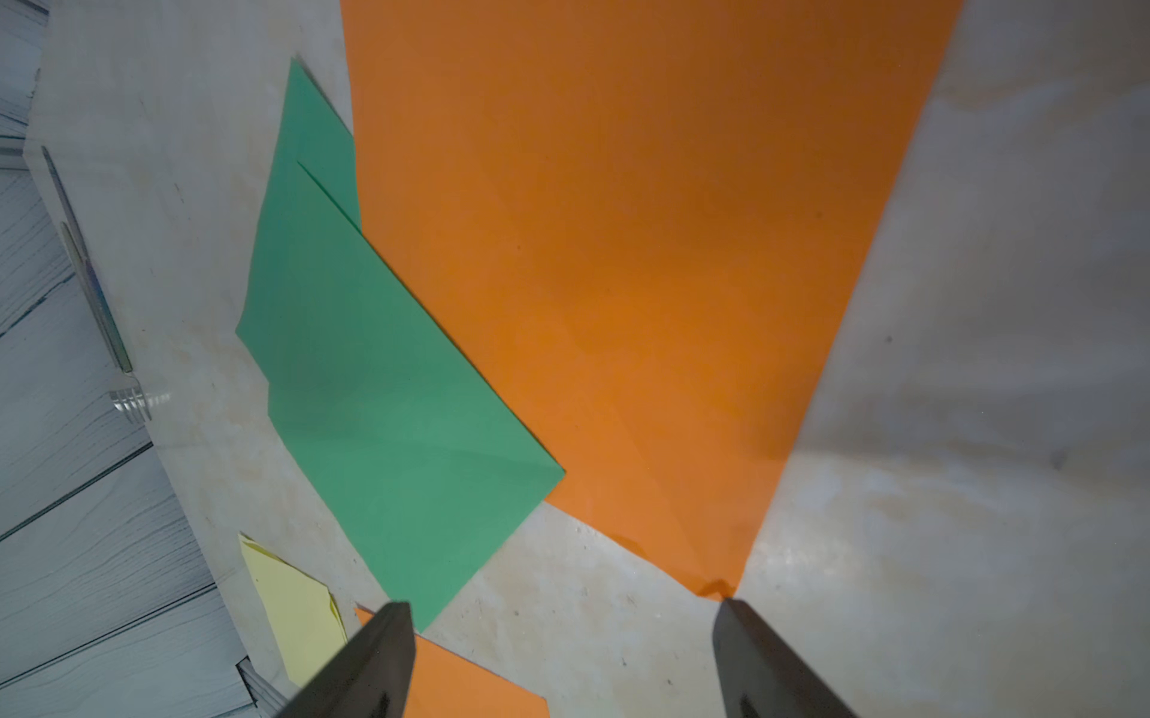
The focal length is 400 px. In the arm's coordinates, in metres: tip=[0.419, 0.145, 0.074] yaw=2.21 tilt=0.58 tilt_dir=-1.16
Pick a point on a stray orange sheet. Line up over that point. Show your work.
Stray orange sheet: pixel (622, 249)
Going straight down, the gripper lands at: (661, 480)
Error right in the image ~ -0.018 m
Error up in the image ~ 0.072 m
Image right, in the arm's axes = (cos(yaw), sin(yaw)) = (cos(2.21), sin(2.21)) = (-0.597, 0.803)
Image up, in the arm's axes = (-sin(yaw), cos(yaw)) = (-0.803, -0.597)
Move = error right * image right + error up * image up = -0.018 * (-0.597, 0.803) + 0.072 * (-0.803, -0.597) = (-0.047, -0.057) m
Goal = tip + move = (0.419, 0.145) + (-0.047, -0.057) = (0.372, 0.088) m
Distance to move = sqrt((-0.047)**2 + (-0.057)**2) = 0.074 m
Lined up before the move (within 0.02 m)? 0.074 >= 0.02, so no
